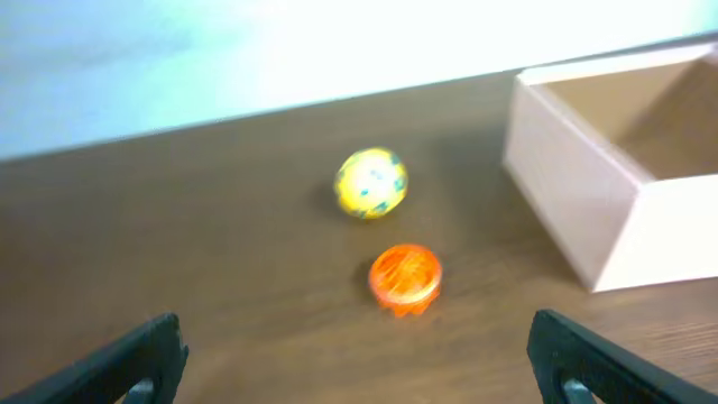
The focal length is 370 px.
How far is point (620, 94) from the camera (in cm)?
36.3
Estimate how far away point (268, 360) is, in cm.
26.5
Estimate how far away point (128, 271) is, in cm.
35.3
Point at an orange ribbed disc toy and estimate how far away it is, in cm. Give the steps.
Position in the image: (405, 274)
Edge pixels: (369, 280), (440, 280)
Size in pixels = 440 − 369 = 71 px
True size ≈ 5.4 cm
Distance = focal length × true size / size in pixels = 370 × 5.4 / 71 = 28.1 cm
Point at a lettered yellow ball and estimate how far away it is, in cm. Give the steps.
Position in the image: (370, 183)
Edge pixels: (334, 183), (406, 183)
Size in pixels = 406 − 334 = 72 px
True size ≈ 6.8 cm
Distance = focal length × true size / size in pixels = 370 × 6.8 / 72 = 34.9 cm
